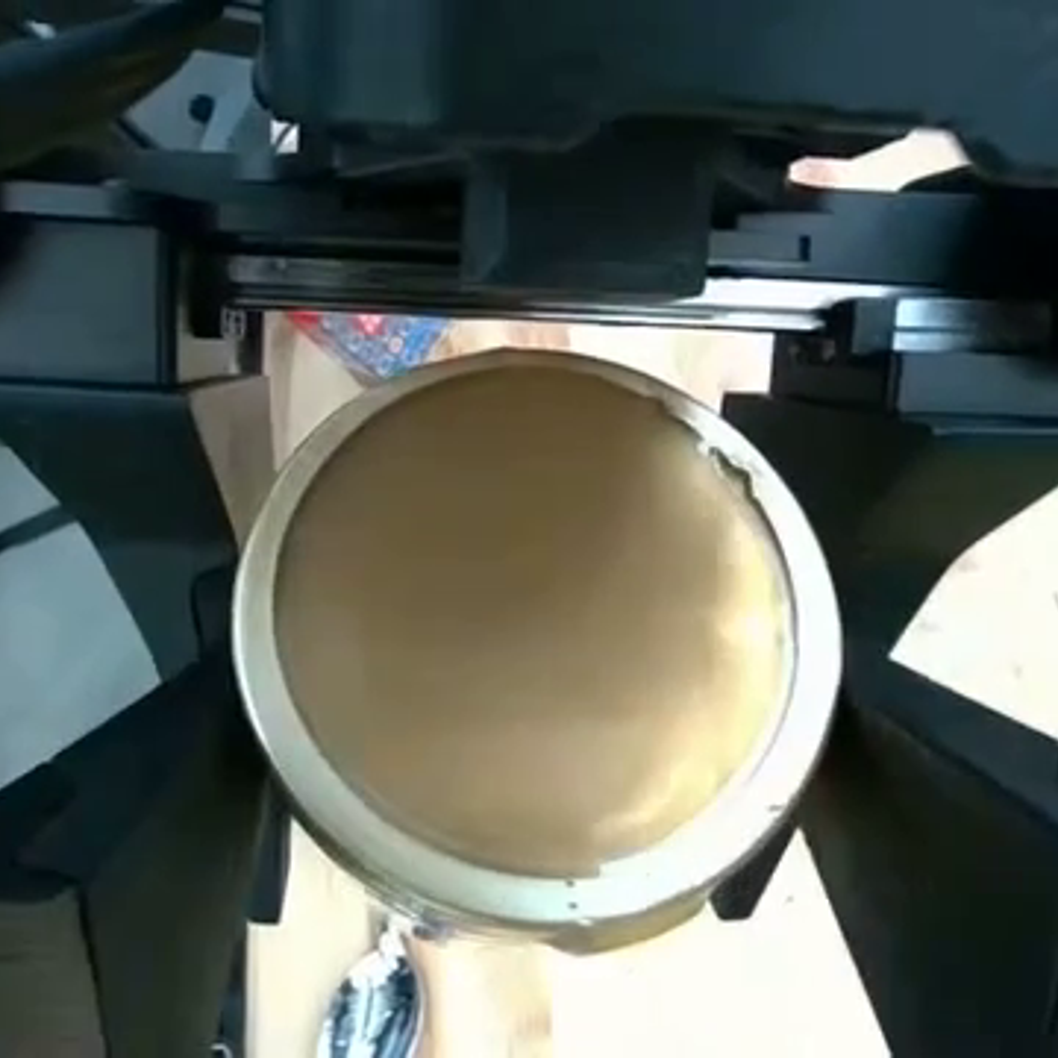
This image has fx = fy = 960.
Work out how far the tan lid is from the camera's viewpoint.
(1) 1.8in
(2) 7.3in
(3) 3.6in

(3)

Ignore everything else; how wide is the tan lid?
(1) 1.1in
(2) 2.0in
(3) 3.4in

(2)

